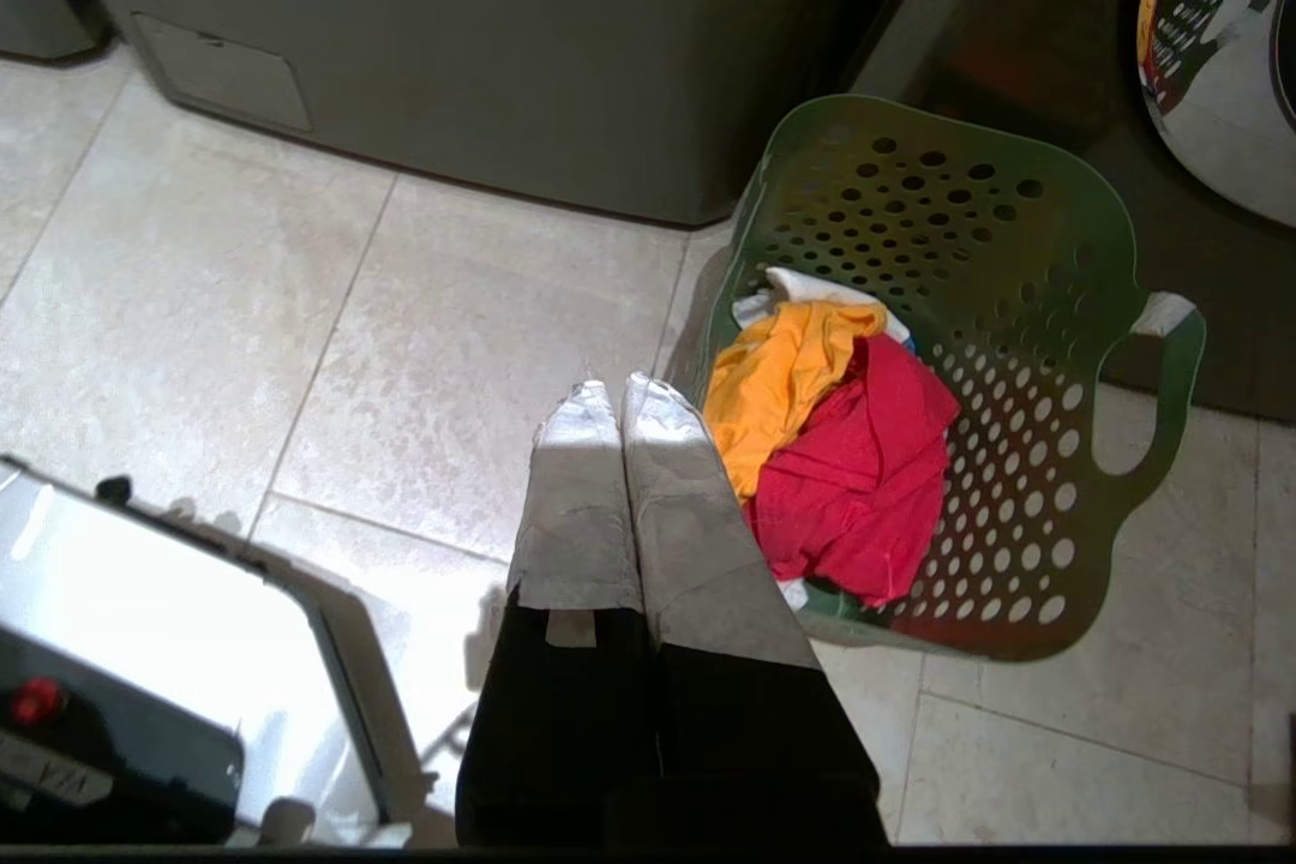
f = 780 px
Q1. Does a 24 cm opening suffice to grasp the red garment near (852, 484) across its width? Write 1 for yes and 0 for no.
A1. 1

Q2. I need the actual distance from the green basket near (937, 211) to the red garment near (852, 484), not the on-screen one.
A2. About 24.1 cm.

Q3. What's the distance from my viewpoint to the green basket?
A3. About 65.3 cm.

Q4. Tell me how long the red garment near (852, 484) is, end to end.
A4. About 21.0 cm.

